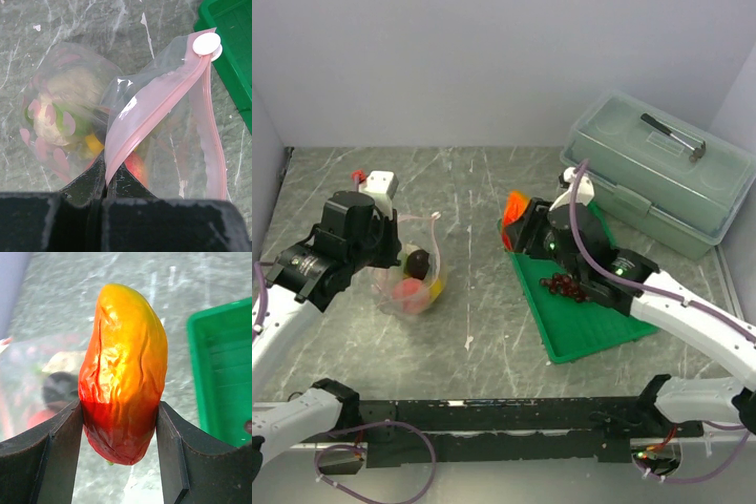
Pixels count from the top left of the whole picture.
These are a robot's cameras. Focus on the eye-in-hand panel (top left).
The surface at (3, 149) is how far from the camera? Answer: 13.8 inches.
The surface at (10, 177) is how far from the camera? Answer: 13.8 inches.
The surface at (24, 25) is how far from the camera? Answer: 14.2 inches.
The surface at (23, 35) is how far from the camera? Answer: 14.2 inches.
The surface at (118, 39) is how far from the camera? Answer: 15.1 inches.
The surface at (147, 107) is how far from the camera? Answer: 4.7 inches.
